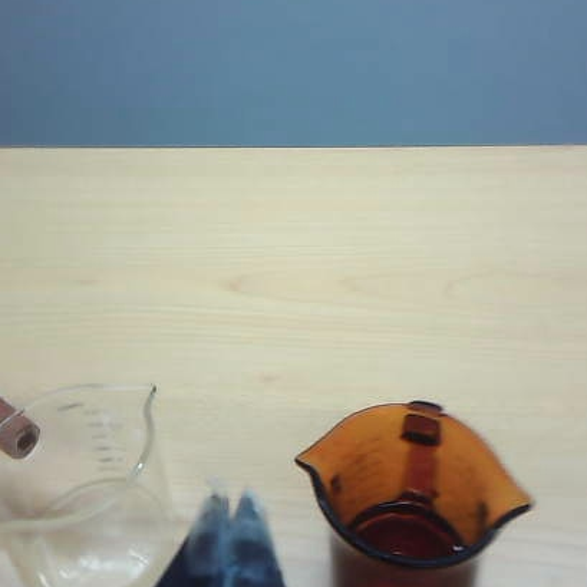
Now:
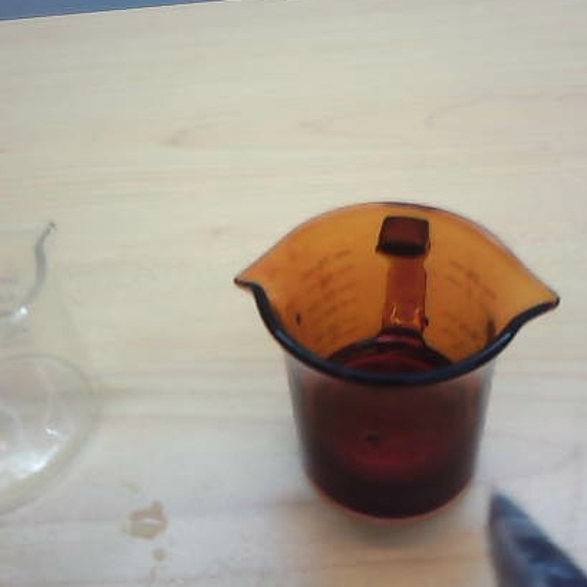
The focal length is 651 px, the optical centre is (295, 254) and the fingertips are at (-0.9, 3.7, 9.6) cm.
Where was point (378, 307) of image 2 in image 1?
[399, 479]
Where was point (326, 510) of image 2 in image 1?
out of view
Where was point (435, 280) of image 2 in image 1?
[443, 466]
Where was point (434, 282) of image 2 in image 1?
[442, 467]
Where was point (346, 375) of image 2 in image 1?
[374, 555]
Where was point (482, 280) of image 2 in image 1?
[479, 476]
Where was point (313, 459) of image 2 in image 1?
out of view
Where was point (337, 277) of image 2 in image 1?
[370, 456]
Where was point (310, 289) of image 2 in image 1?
[349, 465]
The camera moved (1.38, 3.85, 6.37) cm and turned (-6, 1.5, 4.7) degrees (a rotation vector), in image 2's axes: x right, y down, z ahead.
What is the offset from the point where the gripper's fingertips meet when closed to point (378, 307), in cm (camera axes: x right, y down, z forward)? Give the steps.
Same point in image 1: (399, 479)
Lens distortion: small
Corrected for the turn = (399, 479) rotated by (6, -1.5, -4.7) degrees = (394, 396)
Shift in y = 396 - 307 = 89 px
Pixels from centre = 396 - 254 = 142 px
Depth = (focal length · move down - pixels from centre · move ahead) / shift = (651 · 3.85 - 142 · 6.37) / 89 = (2506.35 - 904.54) / 89 = 1601.81 / 89 = 18.0 cm
Right of the camera = (x - centre x) · depth / focal length = (378 - 295) · 18.0 / 651 = 2.3 cm
Down from the camera = (y - centre y) · depth / focal length = (307 - 254) · 18.0 / 651 = 1.5 cm
From the fingertips = (right, down, depth) - fingertips = (2.3, 1.5, 18.0) - (-0.9, 3.7, 9.6) = (3.2, -2.2, 8.4) cm
Is that point where the fingertips would close? no
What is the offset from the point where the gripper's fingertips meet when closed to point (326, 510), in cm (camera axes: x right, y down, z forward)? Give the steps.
Same point in image 1: out of view, so can't triangulate
Estimated depth ≈ 17.1 cm
Right of the camera = (x - centre x) · depth / focal length = (326 - 295) · 17.1 / 651 = 0.8 cm
Down from the camera = (y - centre y) · depth / focal length = (510 - 254) · 17.1 / 651 = 6.7 cm
From the fingertips = (right, down, depth) - fingertips = (0.8, 6.7, 17.1) - (-0.9, 3.7, 9.6) = (1.7, 3.0, 7.5) cm
Is that point where the fingertips would close? no
